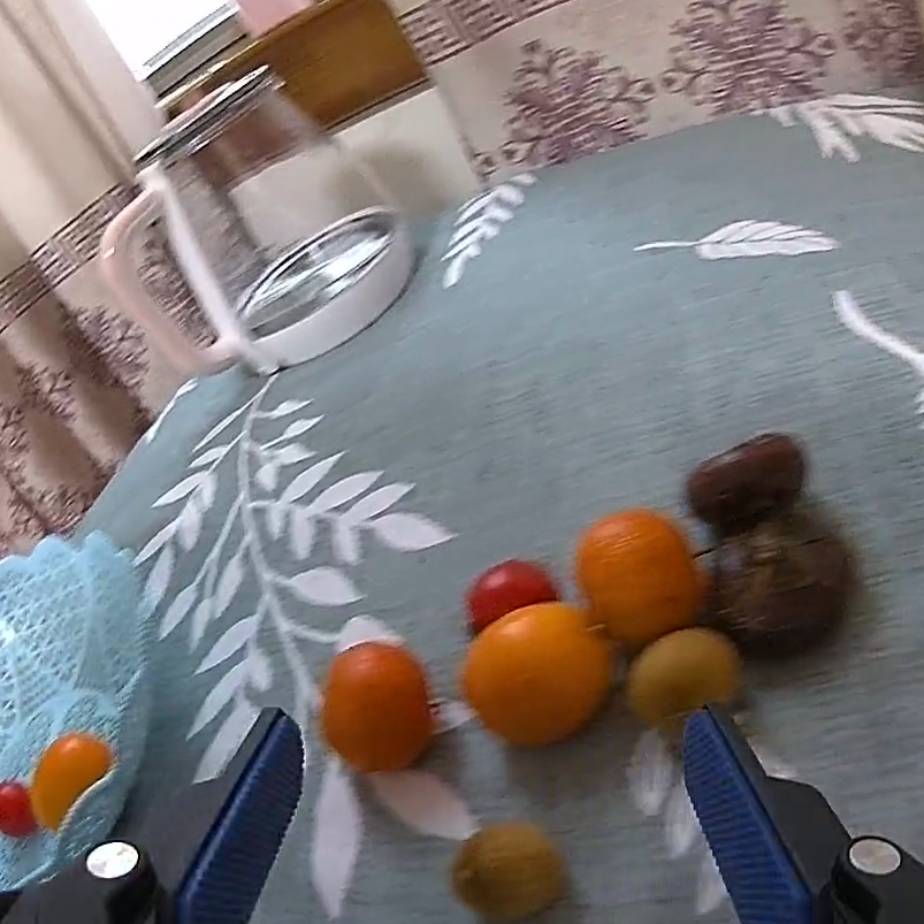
Query: Could you estimate how far the pink handle located at (119, 254) is from the camera, in centimeters?
Result: about 37.3 cm
Query: Can you estimate how wide the orange fruit located at (541, 670) actually is, in centimeters?
Result: about 4.0 cm
Query: The red cherry tomato located at (509, 587) is how far from the camera, in centimeters?
Result: about 21.5 cm
